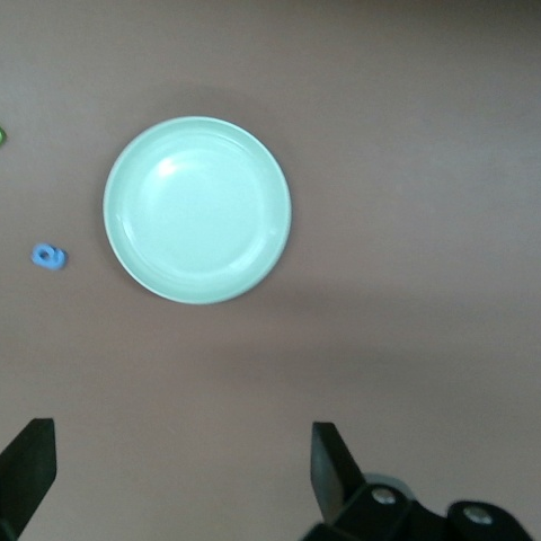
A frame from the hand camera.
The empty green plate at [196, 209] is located 13.7 in from the end effector's fingertips.
